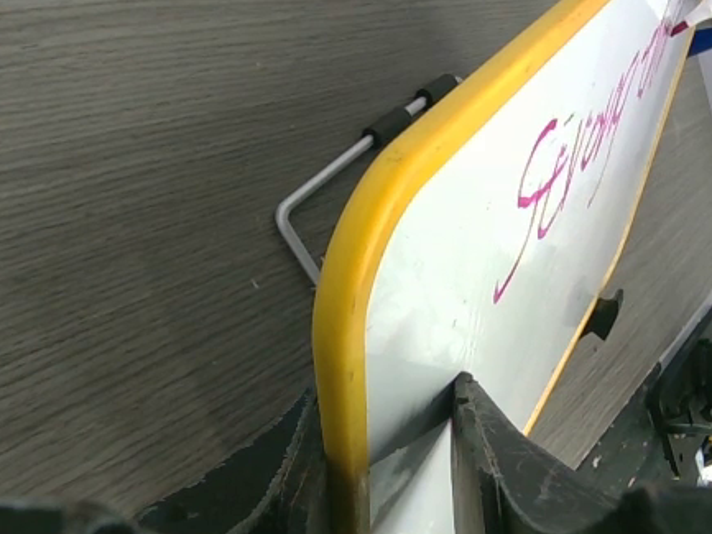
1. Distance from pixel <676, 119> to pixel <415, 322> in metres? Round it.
Approx. 0.59 m.
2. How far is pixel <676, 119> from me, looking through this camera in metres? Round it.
Approx. 0.60 m.
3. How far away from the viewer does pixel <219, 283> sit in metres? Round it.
Approx. 0.22 m.
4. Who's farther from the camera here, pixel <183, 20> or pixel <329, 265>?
Pixel <183, 20>.
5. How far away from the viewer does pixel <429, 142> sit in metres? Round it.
Approx. 0.09 m.
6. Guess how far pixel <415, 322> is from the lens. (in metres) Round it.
Approx. 0.11 m.
